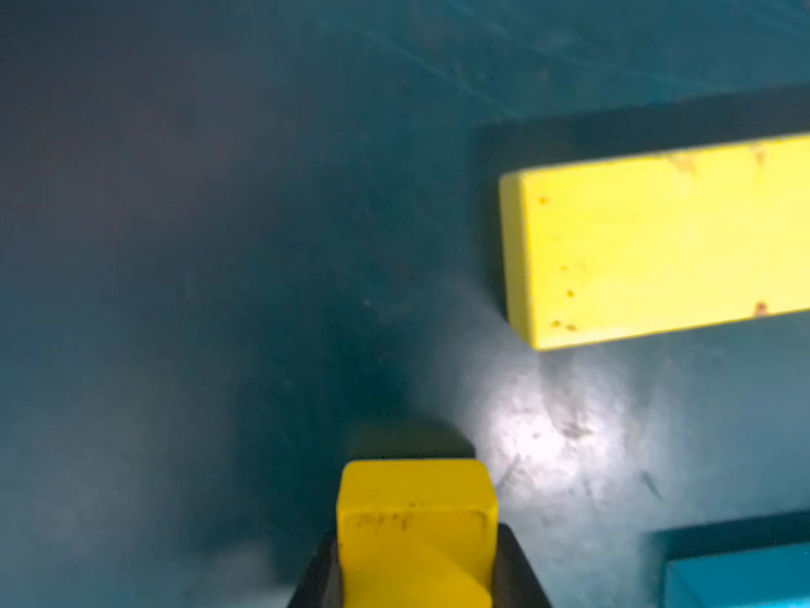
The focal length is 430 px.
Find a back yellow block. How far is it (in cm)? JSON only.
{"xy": [693, 237], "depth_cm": 7.5}
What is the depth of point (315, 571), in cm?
8.0
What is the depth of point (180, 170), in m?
0.078
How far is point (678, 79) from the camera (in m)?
0.081
